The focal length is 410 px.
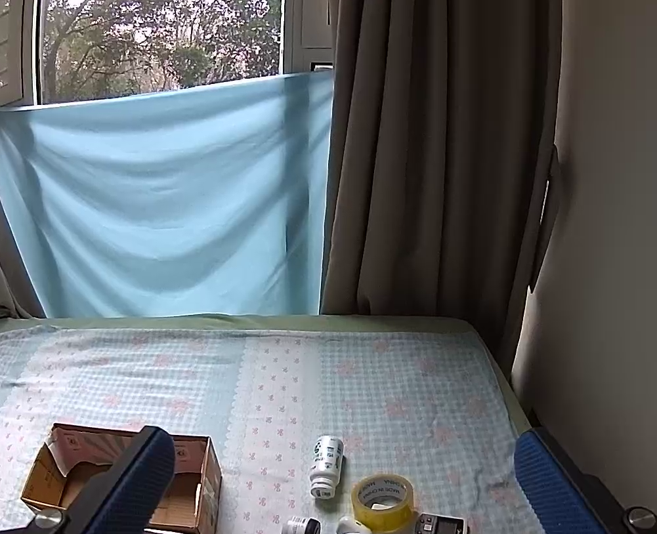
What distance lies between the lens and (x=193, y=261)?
123.5cm

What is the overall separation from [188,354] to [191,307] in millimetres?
411

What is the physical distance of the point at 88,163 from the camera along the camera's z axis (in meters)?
1.090

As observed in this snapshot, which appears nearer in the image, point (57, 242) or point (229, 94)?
point (229, 94)

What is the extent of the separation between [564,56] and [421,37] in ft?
1.176

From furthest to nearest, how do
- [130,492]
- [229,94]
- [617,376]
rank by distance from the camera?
[229,94], [617,376], [130,492]

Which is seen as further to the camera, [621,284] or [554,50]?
[554,50]

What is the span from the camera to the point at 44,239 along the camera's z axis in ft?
3.857

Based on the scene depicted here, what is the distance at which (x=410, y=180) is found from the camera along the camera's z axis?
3.139 ft

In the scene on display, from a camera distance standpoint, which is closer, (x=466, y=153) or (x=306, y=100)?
(x=466, y=153)

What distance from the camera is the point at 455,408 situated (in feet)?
2.445

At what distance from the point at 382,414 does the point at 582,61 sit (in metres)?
0.904

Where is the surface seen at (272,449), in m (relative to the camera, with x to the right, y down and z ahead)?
(-0.104, 0.323, 0.665)

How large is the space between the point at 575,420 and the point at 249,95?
1186 mm

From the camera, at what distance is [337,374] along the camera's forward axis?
2.786ft

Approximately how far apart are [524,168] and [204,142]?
2.832 ft

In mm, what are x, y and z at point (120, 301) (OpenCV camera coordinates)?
(-732, 103, 1281)

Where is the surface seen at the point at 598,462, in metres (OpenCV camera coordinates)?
(0.579, 0.398, 0.642)

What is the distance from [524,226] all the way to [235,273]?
0.861 meters

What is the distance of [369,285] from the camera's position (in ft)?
3.504

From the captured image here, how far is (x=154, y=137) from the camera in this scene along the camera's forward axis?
1.080 m

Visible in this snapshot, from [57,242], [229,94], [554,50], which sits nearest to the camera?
[554,50]

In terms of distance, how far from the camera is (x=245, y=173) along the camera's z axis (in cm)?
113.6
